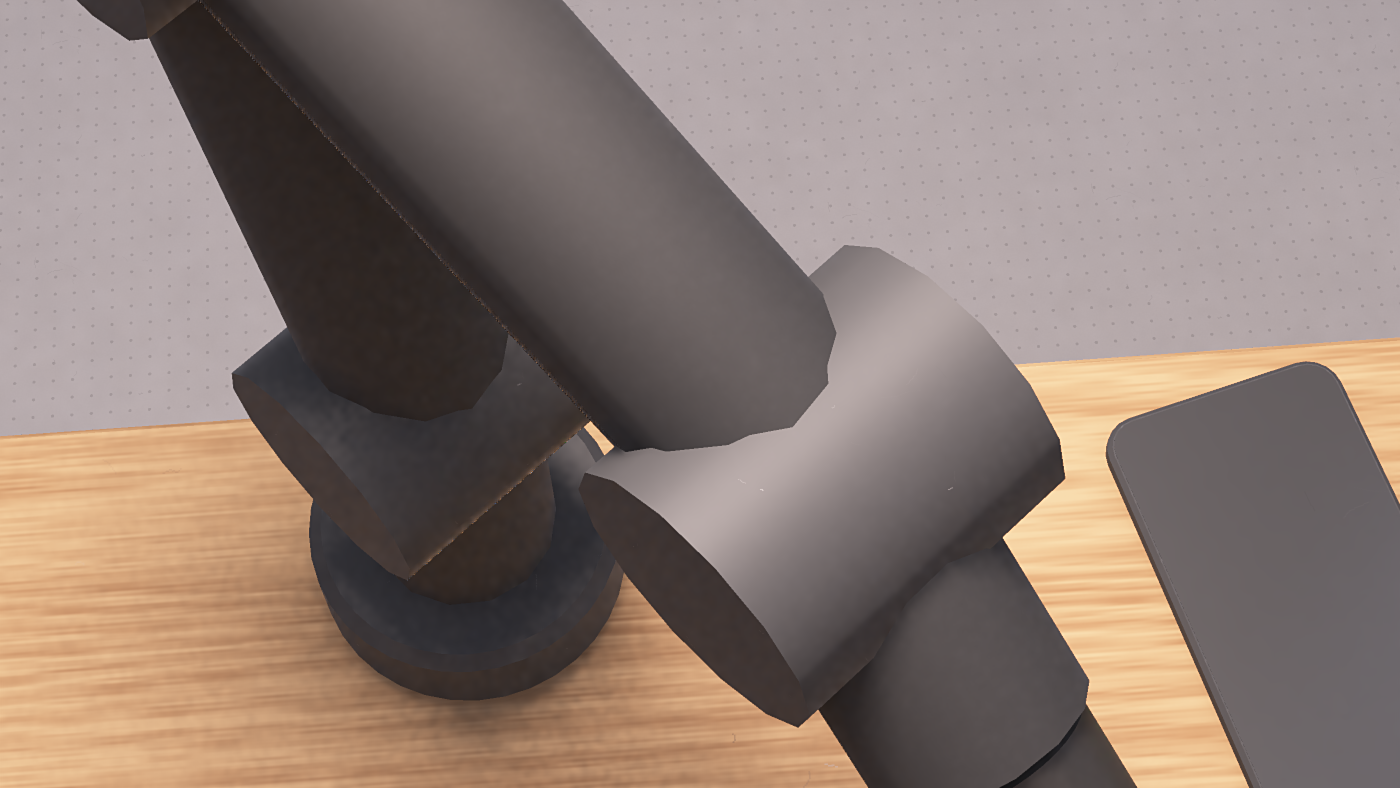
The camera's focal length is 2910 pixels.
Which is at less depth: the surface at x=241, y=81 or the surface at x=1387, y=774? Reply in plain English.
The surface at x=241, y=81 is closer.
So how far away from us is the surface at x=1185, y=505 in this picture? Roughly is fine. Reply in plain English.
890 millimetres from the camera.
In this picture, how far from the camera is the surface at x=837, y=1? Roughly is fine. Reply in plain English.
Somewhere near 1852 millimetres.
